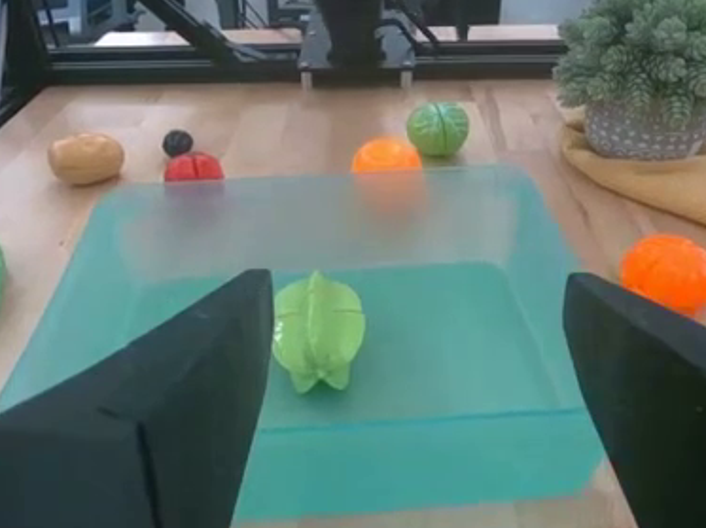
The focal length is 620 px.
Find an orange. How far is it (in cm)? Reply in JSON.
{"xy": [670, 269], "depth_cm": 35.1}
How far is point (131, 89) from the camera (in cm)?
66.2
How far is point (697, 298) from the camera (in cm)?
34.6
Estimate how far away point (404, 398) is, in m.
0.32
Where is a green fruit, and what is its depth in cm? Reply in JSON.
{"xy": [440, 123], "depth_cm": 50.4}
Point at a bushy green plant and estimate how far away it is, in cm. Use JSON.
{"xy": [661, 57], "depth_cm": 41.6}
